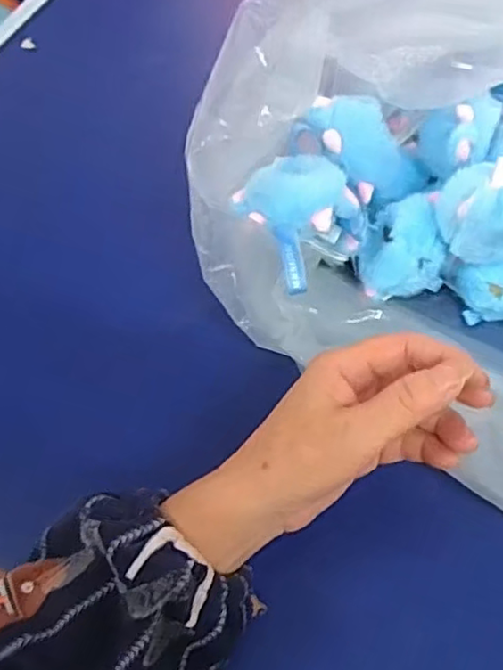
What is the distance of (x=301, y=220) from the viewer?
0.37 meters

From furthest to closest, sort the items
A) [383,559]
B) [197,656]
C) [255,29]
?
[255,29] → [383,559] → [197,656]

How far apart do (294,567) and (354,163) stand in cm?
24.0

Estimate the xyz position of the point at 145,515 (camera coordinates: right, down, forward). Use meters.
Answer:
(-0.048, 0.083, 0.277)

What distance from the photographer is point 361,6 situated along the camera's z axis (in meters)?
0.34

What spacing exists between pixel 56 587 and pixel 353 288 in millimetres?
259

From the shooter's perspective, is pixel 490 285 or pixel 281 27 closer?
pixel 281 27

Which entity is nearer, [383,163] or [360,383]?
[360,383]

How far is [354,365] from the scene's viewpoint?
293 mm

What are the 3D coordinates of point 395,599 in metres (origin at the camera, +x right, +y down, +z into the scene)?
(0.077, 0.142, 0.321)

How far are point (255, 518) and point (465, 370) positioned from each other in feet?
0.38

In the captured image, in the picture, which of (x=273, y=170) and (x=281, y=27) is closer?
(x=281, y=27)

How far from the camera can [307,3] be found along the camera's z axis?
34.0 centimetres

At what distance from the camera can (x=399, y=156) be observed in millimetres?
403

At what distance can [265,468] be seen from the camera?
0.902 ft

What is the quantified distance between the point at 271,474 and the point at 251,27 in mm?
241

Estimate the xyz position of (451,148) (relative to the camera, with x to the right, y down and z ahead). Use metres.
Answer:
(0.117, -0.107, 0.385)

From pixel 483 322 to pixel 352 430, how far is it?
0.602 ft

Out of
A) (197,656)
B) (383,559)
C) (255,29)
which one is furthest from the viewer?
(255,29)

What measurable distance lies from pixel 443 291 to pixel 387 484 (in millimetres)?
144

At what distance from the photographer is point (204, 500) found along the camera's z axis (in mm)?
284

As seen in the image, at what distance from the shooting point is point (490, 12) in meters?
0.33

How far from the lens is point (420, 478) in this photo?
13.29 inches
